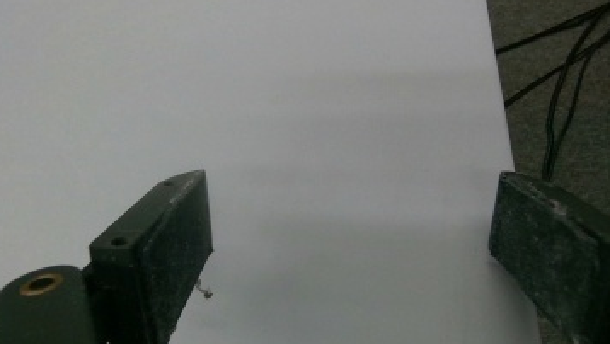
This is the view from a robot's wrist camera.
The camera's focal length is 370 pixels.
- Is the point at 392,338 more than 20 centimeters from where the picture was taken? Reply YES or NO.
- NO
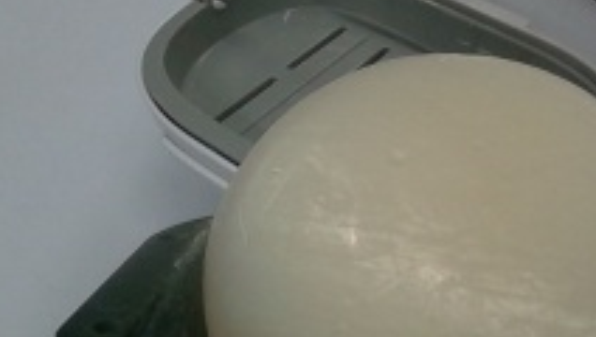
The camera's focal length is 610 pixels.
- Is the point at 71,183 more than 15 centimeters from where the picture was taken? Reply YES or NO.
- YES
